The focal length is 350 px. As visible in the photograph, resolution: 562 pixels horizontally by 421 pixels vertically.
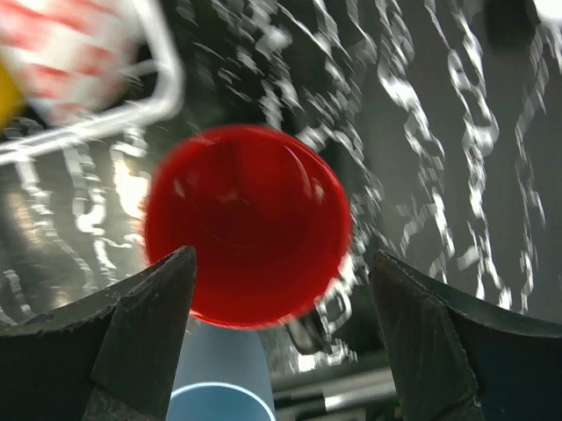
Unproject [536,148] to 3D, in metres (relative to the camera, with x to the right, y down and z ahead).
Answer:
(0.213, -0.055, 0.286)

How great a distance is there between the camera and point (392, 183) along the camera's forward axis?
0.932 ft

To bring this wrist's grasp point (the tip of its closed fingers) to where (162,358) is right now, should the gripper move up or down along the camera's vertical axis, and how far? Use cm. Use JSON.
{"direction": "down", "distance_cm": 2.7}

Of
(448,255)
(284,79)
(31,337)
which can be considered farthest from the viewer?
(448,255)

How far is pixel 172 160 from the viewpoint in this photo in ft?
0.512

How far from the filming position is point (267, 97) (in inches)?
10.16

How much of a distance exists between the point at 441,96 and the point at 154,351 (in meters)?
0.268

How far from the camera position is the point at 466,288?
1.041 ft

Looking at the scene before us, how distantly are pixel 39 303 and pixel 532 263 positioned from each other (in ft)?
1.439

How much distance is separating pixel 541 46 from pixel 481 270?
7.48 inches

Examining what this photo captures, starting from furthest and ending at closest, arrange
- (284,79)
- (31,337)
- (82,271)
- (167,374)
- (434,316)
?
(82,271), (284,79), (167,374), (434,316), (31,337)

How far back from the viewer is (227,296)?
0.198 m

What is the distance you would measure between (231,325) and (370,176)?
0.167 m

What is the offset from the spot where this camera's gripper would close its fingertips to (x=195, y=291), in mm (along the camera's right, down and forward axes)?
(-48, 24, 42)

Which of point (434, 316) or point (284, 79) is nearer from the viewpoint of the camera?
point (434, 316)

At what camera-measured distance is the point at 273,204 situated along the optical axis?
276mm

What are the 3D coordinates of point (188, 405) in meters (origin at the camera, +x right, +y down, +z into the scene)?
(-0.069, 0.137, 0.244)

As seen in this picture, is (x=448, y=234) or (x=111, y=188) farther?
(x=448, y=234)

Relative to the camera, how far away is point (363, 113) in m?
0.267

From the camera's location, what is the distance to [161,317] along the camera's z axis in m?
0.109

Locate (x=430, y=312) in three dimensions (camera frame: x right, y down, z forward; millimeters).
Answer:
(38, 25, 88)

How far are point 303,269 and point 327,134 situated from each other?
115mm

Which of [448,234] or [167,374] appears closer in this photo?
[167,374]

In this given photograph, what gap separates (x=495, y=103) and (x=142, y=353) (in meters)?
0.303

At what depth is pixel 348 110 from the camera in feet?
0.871

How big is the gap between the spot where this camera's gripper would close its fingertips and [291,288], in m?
0.053

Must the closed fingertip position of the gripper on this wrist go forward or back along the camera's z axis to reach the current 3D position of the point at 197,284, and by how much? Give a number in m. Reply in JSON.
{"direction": "forward", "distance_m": 0.050}
